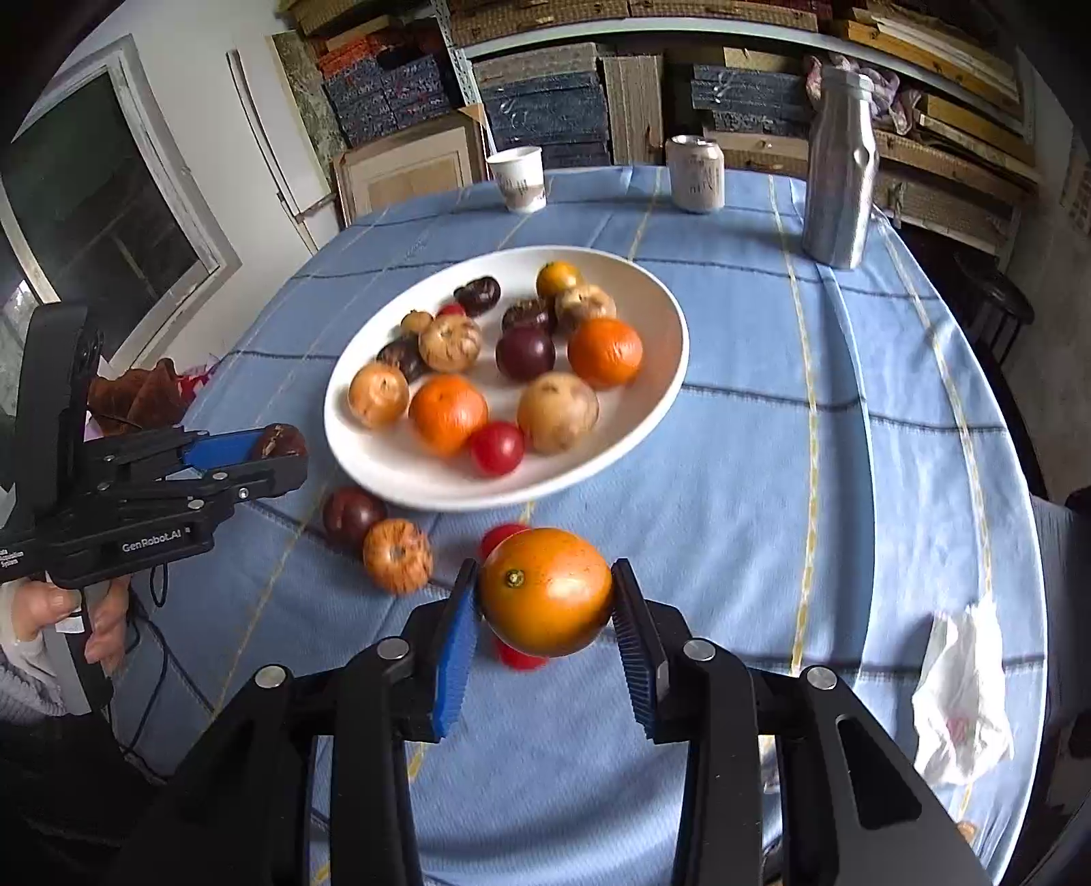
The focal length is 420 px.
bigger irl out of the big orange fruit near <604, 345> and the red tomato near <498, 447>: the big orange fruit
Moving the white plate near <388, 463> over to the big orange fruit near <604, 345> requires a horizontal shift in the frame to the right.
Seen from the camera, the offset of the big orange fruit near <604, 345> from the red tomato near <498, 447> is 0.060 m to the right, 0.060 m up and 0.014 m forward.
